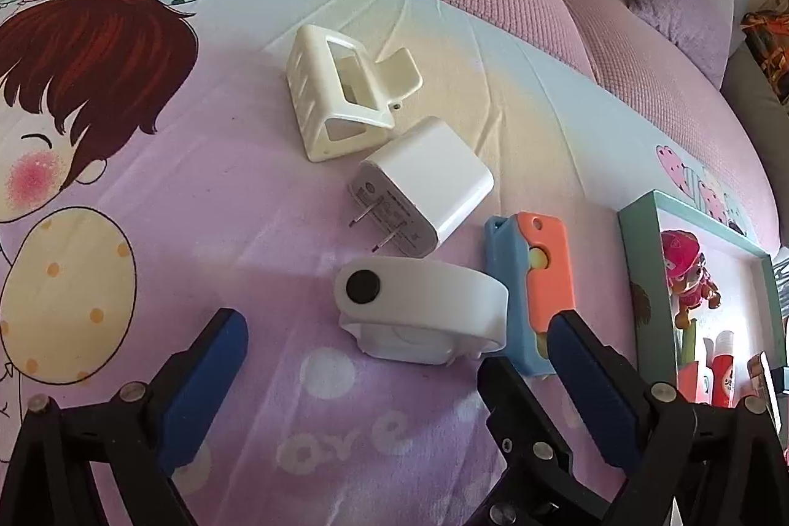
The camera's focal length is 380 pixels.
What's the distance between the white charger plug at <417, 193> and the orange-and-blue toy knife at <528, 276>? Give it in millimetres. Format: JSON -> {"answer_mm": 57}
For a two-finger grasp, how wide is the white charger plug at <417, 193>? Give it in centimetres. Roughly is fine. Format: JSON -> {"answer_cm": 5}
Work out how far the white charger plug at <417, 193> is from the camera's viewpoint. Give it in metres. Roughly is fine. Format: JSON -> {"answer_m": 0.13}
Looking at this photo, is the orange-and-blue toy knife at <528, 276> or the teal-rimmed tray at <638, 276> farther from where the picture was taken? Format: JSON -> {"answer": "teal-rimmed tray"}
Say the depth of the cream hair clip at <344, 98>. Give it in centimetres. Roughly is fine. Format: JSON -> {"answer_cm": 14}
